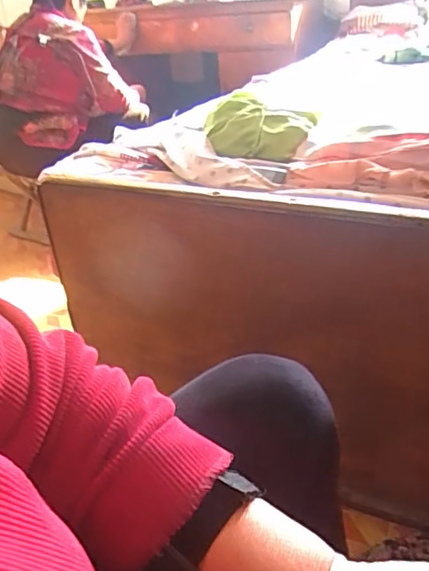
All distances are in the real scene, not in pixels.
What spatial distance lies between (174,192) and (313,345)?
1.049 feet

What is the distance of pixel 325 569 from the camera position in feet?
0.963

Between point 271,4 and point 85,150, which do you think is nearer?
point 85,150

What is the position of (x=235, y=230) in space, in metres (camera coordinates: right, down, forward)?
(0.030, -0.080, 0.776)

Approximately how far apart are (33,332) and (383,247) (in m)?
0.499

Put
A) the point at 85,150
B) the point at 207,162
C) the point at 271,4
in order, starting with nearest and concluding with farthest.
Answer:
1. the point at 207,162
2. the point at 85,150
3. the point at 271,4

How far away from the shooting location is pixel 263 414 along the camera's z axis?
1.648ft

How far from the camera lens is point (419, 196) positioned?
2.335ft

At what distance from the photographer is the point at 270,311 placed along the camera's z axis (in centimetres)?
84.3

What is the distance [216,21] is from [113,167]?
1719mm

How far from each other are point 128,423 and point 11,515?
101mm

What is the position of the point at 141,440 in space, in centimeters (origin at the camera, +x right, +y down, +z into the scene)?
(-4.3, 9.0, 31.7)

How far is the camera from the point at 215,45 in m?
2.525

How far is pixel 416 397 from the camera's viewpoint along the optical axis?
81.1cm

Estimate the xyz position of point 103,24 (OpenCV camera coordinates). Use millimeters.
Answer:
(-492, -1155, 2357)

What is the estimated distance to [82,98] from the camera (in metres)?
1.911

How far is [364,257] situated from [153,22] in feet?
7.610

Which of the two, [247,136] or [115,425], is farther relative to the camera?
[247,136]

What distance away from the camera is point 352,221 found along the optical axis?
2.254ft

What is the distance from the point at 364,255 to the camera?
0.710m

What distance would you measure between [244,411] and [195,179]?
0.457 m

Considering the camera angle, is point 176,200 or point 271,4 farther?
point 271,4

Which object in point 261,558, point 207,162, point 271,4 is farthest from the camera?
point 271,4
